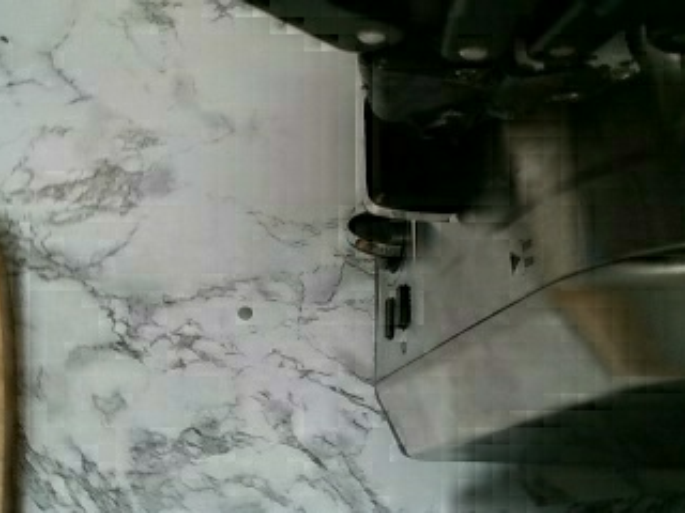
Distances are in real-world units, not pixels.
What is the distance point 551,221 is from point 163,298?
179 mm

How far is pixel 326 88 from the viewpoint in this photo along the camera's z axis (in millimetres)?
330

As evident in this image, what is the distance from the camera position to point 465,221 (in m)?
0.187

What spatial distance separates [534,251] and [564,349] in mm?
23

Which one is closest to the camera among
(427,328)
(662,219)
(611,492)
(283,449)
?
(662,219)

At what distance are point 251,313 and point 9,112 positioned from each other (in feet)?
0.467

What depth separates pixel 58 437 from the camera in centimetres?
25.0

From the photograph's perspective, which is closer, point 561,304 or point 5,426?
point 561,304

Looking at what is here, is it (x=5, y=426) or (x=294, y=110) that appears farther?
(x=294, y=110)

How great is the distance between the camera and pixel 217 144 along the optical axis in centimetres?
30.9

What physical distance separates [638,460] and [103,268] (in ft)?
0.811

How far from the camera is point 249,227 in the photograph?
297 mm

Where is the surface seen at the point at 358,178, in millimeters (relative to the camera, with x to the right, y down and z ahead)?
(8, -38, 318)

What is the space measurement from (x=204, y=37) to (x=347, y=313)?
6.12 inches

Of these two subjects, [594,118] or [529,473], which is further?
[529,473]

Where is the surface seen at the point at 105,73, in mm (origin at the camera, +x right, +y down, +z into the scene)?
(-112, -87, 309)

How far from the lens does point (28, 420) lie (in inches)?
9.85

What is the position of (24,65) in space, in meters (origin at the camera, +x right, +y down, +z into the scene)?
(-0.148, -0.089, 0.303)

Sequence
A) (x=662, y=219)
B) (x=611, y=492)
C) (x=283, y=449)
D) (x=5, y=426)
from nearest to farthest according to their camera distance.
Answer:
(x=662, y=219)
(x=5, y=426)
(x=283, y=449)
(x=611, y=492)

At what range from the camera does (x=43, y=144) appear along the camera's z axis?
291mm

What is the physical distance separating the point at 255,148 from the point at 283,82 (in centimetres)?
4.0

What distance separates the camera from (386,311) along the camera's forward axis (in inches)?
9.87

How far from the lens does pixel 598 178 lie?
0.141 m
